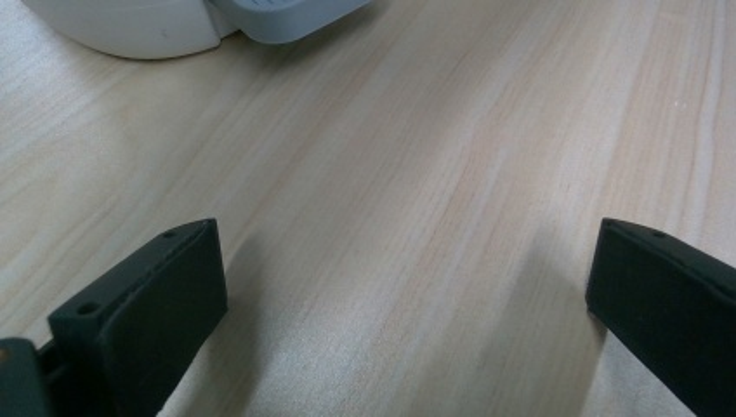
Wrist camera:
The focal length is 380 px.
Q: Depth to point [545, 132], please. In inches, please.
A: ~4.9 inches
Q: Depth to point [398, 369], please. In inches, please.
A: ~3.6 inches
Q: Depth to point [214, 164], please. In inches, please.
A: ~4.6 inches
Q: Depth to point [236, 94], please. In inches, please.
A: ~5.1 inches
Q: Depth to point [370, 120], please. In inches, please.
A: ~4.9 inches
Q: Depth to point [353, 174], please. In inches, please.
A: ~4.6 inches
